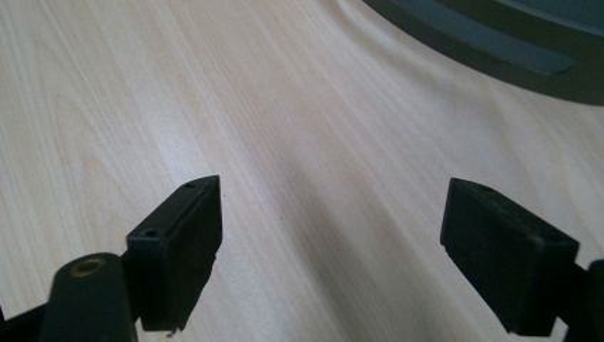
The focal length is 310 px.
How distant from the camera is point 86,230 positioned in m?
0.157

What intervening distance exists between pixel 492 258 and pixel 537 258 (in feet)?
0.043

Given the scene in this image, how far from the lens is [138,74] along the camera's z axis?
0.170 m

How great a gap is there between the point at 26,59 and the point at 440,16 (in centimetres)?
23.3

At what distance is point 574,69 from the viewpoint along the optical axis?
0.449 ft

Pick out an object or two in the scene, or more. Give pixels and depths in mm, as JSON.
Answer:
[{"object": "tray wall", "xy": [499, 43], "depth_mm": 146}]

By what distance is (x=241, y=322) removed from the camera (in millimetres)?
140

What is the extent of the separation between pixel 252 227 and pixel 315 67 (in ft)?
0.280

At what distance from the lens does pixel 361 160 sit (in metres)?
0.146

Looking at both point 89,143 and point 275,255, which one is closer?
point 275,255

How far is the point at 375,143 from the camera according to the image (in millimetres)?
147

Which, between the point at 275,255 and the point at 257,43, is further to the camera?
the point at 257,43

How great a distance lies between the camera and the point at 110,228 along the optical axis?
155 mm

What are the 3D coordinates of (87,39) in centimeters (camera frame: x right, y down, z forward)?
(-12.4, -7.7, 17.9)

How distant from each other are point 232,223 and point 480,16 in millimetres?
155

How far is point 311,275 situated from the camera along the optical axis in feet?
0.458

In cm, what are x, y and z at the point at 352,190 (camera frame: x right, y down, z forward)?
(2.4, 0.9, 14.4)

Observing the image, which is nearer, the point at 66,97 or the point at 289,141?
the point at 289,141
